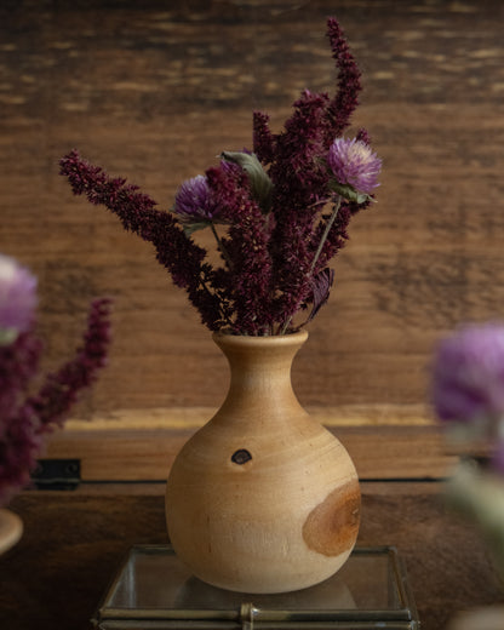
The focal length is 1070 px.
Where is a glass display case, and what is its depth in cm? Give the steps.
Location: (219, 608)
Edges: (103, 599), (411, 596)
Size in the image = sqrt((411 - 103)^2 + (599 - 596)^2) = 308 px
Physical size: about 15.2 cm
Depth = focal length * physical size / size in the image = 1070 * 15.2 / 308 = 52.8 cm
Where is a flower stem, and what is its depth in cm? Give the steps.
Location: (318, 252)
Edges: (282, 333), (341, 198)
Size in the image = sqrt((341 - 282)^2 + (333 - 198)^2) = 147 px
Physical size: about 7.2 cm
Depth = focal length * physical size / size in the image = 1070 * 7.2 / 147 = 52.4 cm
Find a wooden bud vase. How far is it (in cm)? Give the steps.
Location: (263, 482)
Edges: (258, 337), (265, 591)
Size in the image = sqrt((265 - 258)^2 + (591 - 337)^2) = 254 px
Physical size: about 12.2 cm
Depth = focal length * physical size / size in the image = 1070 * 12.2 / 254 = 51.4 cm
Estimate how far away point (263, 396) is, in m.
0.533
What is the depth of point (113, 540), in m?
0.666
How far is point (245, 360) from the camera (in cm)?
53.1
